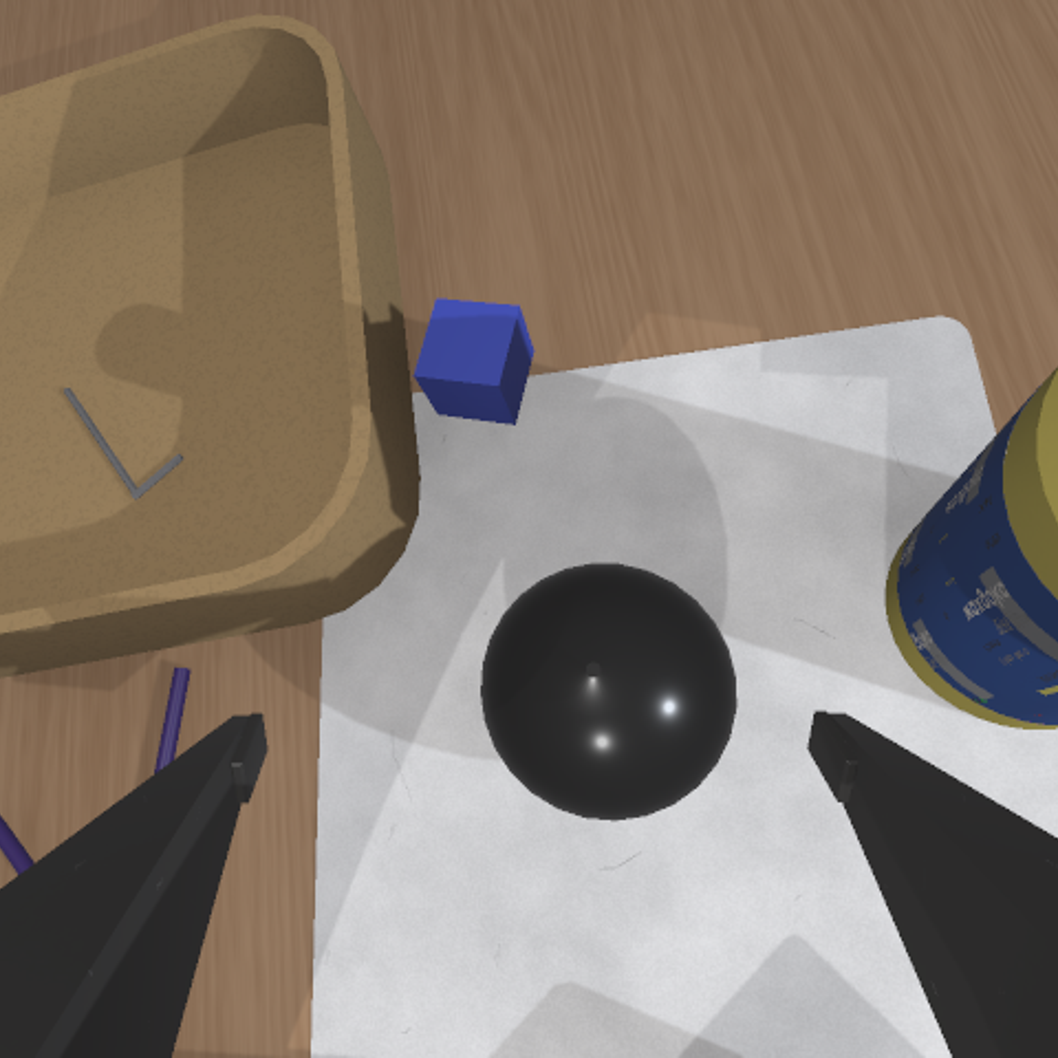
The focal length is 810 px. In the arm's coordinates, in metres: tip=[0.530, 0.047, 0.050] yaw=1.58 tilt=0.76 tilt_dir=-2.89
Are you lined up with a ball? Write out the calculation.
Ball: at (609, 691)
Spot straight below the gripper: (565, 743)
Offset right in the picture ~ 0.010 m
Offset up in the picture ~ 0.011 m
Picture right, in the arm's axes = (cos(yaw), sin(yaw)) = (cos(1.58), sin(1.58)) = (-0.009, 1.000)
Picture up, in the arm's axes = (-sin(yaw), cos(yaw)) = (-1.000, -0.009)
Move = offset right * picture right + offset up * picture up = 0.010 * (-0.009, 1.000) + 0.011 * (-1.000, -0.009) = (-0.011, 0.010) m
Target = tip + move = (0.530, 0.047) + (-0.011, 0.010) = (0.519, 0.057) m
Length of the move = sqrt((-0.011)**2 + 0.010**2) = 0.015 m
Lined up (within 0.02 m)? 0.015 < 0.02, so yes
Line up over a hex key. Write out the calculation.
Hex key: at (111, 455)
Spot straight below the gripper: (565, 743)
Offset right in the picture ~ -0.180 m
Offset up in the picture ~ 0.115 m
Picture right, in the arm's axes = (cos(yaw), sin(yaw)) = (cos(1.58), sin(1.58)) = (-0.009, 1.000)
Picture up, in the arm's axes = (-sin(yaw), cos(yaw)) = (-1.000, -0.009)
Move = offset right * picture right + offset up * picture up = -0.180 * (-0.009, 1.000) + 0.115 * (-1.000, -0.009) = (-0.113, -0.181) m
Target = tip + move = (0.530, 0.047) + (-0.113, -0.181) = (0.417, -0.134) m
Length of the move = sqrt((-0.113)**2 + (-0.181)**2) = 0.213 m
Already lined up (within 0.02 m)? 0.213 >= 0.02, so no
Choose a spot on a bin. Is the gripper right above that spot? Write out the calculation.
Bin: at (124, 300)
Spot straight below the gripper: (565, 743)
Offset right in the picture ~ -0.186 m
Offset up in the picture ~ 0.188 m
Picture right, in the arm's axes = (cos(yaw), sin(yaw)) = (cos(1.58), sin(1.58)) = (-0.009, 1.000)
Picture up, in the arm's axes = (-sin(yaw), cos(yaw)) = (-1.000, -0.009)
Move = offset right * picture right + offset up * picture up = -0.186 * (-0.009, 1.000) + 0.188 * (-1.000, -0.009) = (-0.186, -0.188) m
Target = tip + move = (0.530, 0.047) + (-0.186, -0.188) = (0.344, -0.141) m
Length of the move = sqrt((-0.186)**2 + (-0.188)**2) = 0.264 m
Lined up (within 0.02 m)? 0.264 >= 0.02, so no
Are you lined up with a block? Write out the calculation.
Block: at (474, 360)
Spot straight below the gripper: (565, 743)
Offset right in the picture ~ -0.029 m
Offset up in the picture ~ 0.122 m
Picture right, in the arm's axes = (cos(yaw), sin(yaw)) = (cos(1.58), sin(1.58)) = (-0.009, 1.000)
Picture up, in the arm's axes = (-sin(yaw), cos(yaw)) = (-1.000, -0.009)
Move = offset right * picture right + offset up * picture up = -0.029 * (-0.009, 1.000) + 0.122 * (-1.000, -0.009) = (-0.122, -0.030) m
Target = tip + move = (0.530, 0.047) + (-0.122, -0.030) = (0.408, 0.017) m
Length of the move = sqrt((-0.122)**2 + (-0.030)**2) = 0.126 m
Lined up (within 0.02 m)? 0.126 >= 0.02, so no
